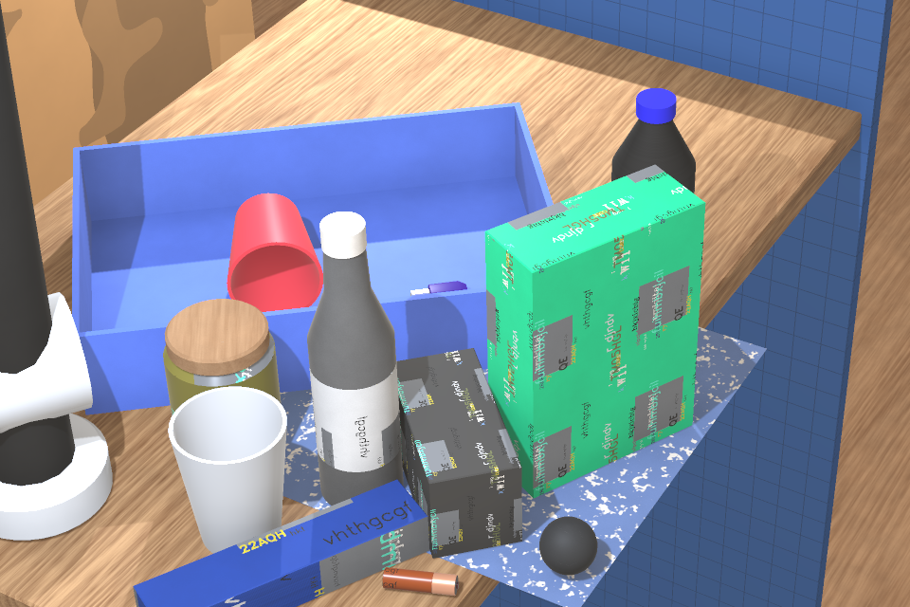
how about the ball located at (568, 545), is it farther than 0.9 metres from the camera
[1] No [2] Yes
2
Given the cup located at (235, 486) and point (256, 151), return the one closer to the camera.
[1] the cup located at (235, 486) [2] point (256, 151)
1
Please report the distance between the lens and point (179, 187).
[1] 7.95 metres [2] 4.77 metres [3] 2.86 metres [4] 1.71 metres
4
Let me know the depth of the battery located at (420, 581).
[1] 0.63 metres [2] 6.28 metres [3] 1.36 metres [4] 2.92 metres
3
how far behind point (253, 414), depth-wise, is point (227, 116)?
[1] 0.19 metres [2] 0.30 metres [3] 0.46 metres [4] 0.72 metres
3
How far away does the bottle located at (353, 370) sit from the point where this was shot?
[1] 0.41 metres [2] 1.35 metres [3] 0.91 metres [4] 0.61 metres
2
Say the depth of point (683, 293).
[1] 0.86 metres [2] 2.30 metres [3] 3.76 metres [4] 1.41 metres
4
